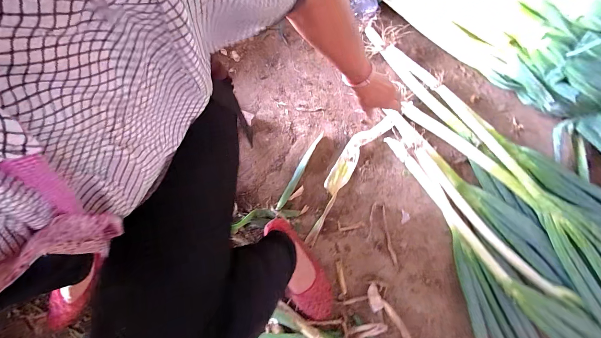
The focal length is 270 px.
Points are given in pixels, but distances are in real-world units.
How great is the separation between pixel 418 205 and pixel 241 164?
0.46 metres

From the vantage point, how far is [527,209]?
2.011 ft

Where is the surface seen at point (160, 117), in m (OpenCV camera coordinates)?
(-0.114, -0.042, 0.216)

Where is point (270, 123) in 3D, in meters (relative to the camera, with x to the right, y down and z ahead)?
(-0.081, -0.121, 0.706)

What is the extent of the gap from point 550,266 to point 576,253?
60mm

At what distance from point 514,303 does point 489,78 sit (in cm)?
52.0

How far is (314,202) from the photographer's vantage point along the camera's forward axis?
25.76 inches

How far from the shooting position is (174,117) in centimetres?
22.9

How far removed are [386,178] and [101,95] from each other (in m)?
0.61

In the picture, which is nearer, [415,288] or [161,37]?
[161,37]

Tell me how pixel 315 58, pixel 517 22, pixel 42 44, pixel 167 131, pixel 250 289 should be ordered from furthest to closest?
pixel 315 58
pixel 517 22
pixel 250 289
pixel 167 131
pixel 42 44

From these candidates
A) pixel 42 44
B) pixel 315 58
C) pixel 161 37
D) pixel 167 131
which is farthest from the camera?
pixel 315 58

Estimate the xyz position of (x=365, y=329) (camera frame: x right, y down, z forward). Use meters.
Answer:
(0.141, 0.352, 0.581)

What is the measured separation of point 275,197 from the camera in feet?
2.19

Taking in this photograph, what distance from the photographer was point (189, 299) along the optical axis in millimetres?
320

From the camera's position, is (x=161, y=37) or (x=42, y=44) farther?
(x=161, y=37)

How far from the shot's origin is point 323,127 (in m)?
0.69

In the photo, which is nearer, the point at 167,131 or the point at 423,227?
the point at 167,131

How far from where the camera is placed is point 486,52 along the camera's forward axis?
0.62 metres

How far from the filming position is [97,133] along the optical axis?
0.17 m

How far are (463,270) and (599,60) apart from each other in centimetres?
49.5

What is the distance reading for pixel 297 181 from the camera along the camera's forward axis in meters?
0.67

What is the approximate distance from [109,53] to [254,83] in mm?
616
